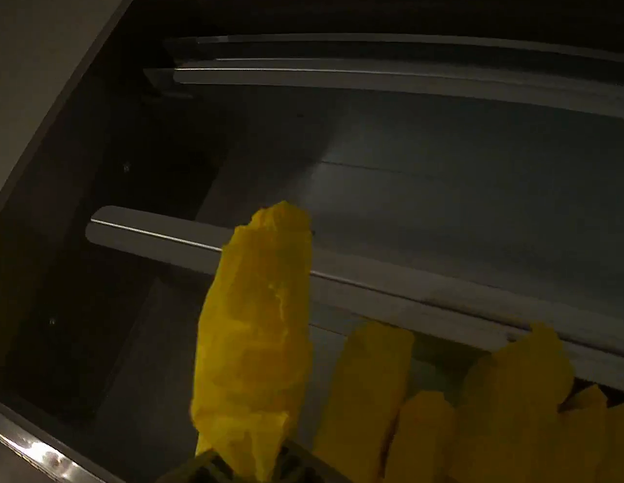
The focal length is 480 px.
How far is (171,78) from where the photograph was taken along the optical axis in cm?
31.8

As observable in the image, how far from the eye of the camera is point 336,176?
330 mm

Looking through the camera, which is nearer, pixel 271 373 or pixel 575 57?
pixel 271 373

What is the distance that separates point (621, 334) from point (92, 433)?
29.6cm

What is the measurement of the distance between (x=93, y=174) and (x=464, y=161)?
0.235 meters

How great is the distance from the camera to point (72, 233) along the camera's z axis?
0.981 ft

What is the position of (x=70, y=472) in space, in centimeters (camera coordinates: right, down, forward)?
(-9.2, 8.7, 15.8)

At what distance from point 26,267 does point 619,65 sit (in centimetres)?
33.5

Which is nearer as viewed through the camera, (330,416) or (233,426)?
(233,426)

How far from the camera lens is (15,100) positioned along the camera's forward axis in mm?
392

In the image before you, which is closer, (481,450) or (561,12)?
(481,450)

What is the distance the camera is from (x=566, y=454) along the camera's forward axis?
0.138m

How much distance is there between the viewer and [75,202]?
0.299 m

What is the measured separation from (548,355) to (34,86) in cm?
43.7

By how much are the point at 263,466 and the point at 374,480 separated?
0.209ft

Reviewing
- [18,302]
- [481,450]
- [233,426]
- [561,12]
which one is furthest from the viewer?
[18,302]

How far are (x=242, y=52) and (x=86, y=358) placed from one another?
0.230 metres

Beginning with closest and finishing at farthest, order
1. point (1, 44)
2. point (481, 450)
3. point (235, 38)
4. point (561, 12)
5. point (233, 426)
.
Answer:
point (233, 426) < point (481, 450) < point (561, 12) < point (235, 38) < point (1, 44)

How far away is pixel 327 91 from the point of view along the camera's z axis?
26.6 cm

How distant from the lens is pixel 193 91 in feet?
1.036

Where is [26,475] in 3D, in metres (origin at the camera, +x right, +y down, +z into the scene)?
(-0.126, 0.102, 0.179)

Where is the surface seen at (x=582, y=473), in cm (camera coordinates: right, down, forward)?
(8.4, 6.8, 13.3)

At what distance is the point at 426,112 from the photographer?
25.4 cm
